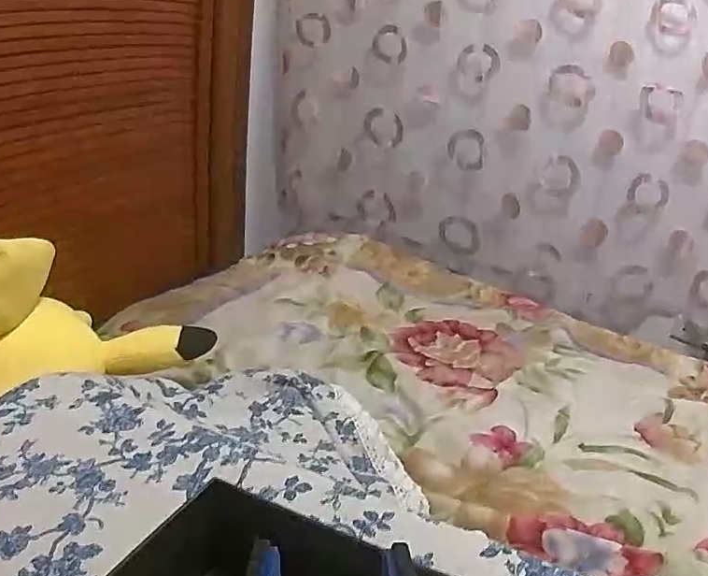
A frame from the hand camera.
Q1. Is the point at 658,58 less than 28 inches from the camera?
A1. No

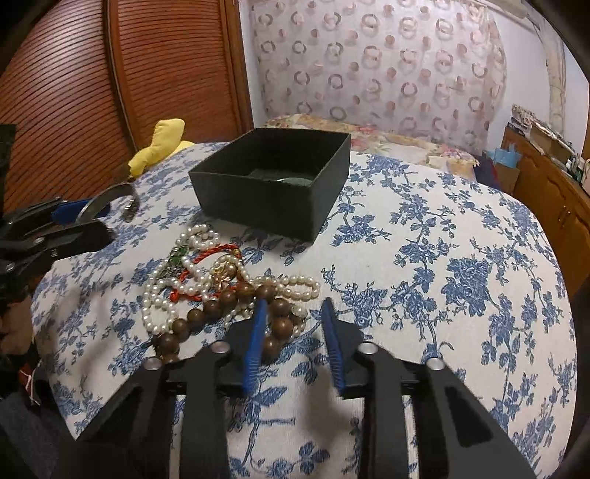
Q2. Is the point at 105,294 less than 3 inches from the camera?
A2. No

